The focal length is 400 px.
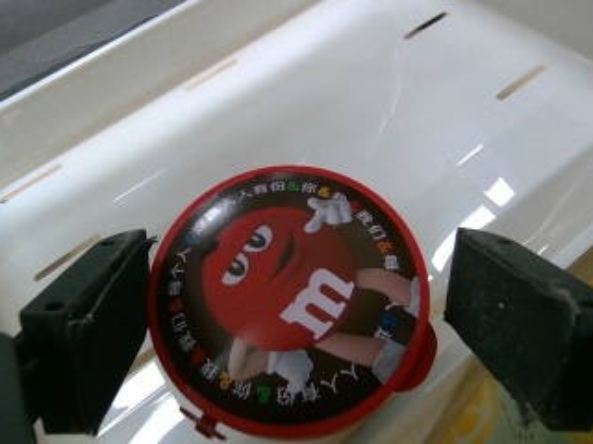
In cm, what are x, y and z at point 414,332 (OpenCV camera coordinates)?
(2.2, 2.1, 7.6)

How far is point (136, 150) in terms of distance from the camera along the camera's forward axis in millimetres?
221

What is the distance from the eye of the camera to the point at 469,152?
19.7 centimetres

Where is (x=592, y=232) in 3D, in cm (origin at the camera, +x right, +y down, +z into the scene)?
(9.8, 0.3, 14.0)

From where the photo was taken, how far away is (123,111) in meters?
0.224

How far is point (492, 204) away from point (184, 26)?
182 millimetres

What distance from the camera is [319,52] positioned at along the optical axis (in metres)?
0.243

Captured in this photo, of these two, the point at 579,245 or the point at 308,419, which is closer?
the point at 308,419

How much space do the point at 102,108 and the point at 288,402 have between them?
0.200m

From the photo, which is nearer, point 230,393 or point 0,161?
point 230,393

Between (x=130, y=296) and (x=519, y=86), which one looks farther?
(x=519, y=86)

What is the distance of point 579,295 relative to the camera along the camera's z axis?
0.069 metres

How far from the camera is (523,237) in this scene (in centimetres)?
17.6

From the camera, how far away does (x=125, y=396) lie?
0.159 meters

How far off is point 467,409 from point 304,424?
0.386ft

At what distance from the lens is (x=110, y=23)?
1503 mm

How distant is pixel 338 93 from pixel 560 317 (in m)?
0.182
